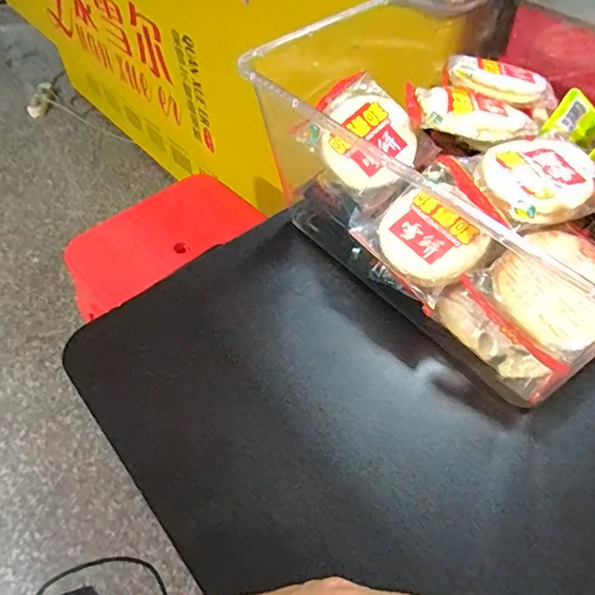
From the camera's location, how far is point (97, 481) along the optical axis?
41.91 inches

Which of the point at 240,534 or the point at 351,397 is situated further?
the point at 351,397

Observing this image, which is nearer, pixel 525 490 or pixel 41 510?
pixel 525 490

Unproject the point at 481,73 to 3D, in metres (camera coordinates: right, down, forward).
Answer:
(0.152, -0.185, 0.421)

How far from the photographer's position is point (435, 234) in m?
0.36

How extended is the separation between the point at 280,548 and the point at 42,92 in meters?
2.30

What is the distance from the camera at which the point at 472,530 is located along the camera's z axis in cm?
29.1

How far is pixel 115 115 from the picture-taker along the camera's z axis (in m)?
1.77

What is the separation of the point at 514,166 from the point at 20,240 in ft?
5.11

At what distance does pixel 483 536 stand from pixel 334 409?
11.5 centimetres

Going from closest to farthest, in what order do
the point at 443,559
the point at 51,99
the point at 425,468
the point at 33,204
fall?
the point at 443,559 → the point at 425,468 → the point at 33,204 → the point at 51,99

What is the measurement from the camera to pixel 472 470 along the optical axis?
0.32 m

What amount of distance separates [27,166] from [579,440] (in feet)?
6.28

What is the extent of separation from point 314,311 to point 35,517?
3.049 ft

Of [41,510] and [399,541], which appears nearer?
[399,541]

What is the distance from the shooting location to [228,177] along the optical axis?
124.0 centimetres

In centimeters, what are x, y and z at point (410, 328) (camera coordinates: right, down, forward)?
(8.7, 2.4, 39.6)

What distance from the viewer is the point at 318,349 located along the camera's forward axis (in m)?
0.38

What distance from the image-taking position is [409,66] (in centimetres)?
53.2

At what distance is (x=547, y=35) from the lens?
0.51 meters

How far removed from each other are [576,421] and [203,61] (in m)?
0.92

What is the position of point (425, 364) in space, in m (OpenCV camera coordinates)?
(0.094, 0.049, 0.372)

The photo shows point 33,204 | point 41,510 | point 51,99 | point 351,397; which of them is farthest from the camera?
point 51,99
